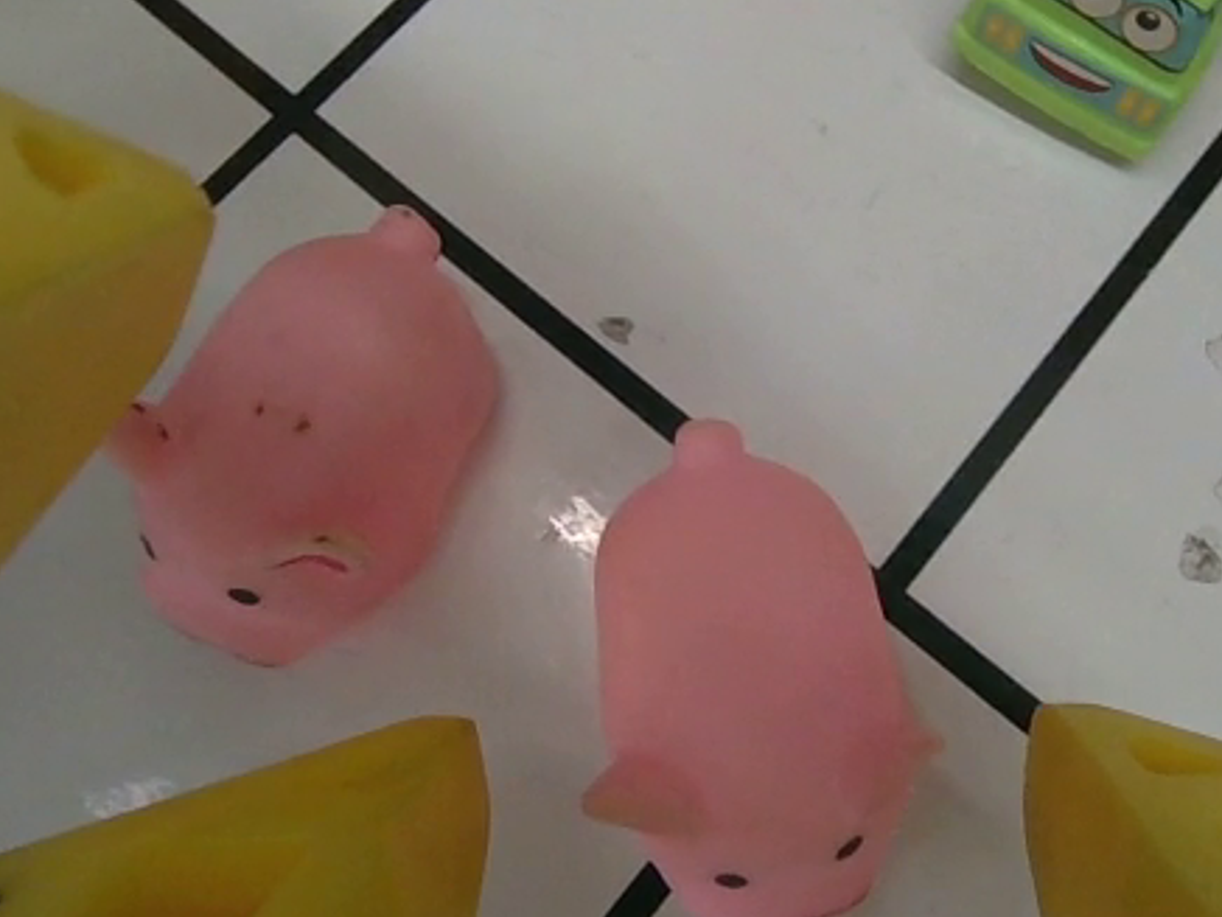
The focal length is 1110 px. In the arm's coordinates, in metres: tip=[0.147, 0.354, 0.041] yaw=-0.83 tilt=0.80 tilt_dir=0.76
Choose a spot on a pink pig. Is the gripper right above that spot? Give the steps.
Pink pig: at (752, 688)
Where the gripper would land: (754, 769)
Gap right in the picture ≈ 0.000 m
Gap up in the picture ≈ 0.007 m
Picture right, in the arm's axes = (cos(yaw), sin(yaw)) = (cos(-0.83), sin(-0.83)) = (0.675, -0.738)
Picture up, in the arm's axes = (-sin(yaw), cos(yaw)) = (0.738, 0.675)
Move = gap right × picture right + gap up × picture up = 0.000 × (0.675, -0.738) + 0.007 × (0.738, 0.675) = (0.005, 0.005) m
New position = tip + move = (0.147, 0.354) + (0.005, 0.005) = (0.152, 0.359) m
Length of the move = √(0.005² + 0.005²) = 0.007 m
Lined up (within 0.02 m)? 0.007 < 0.02, so yes
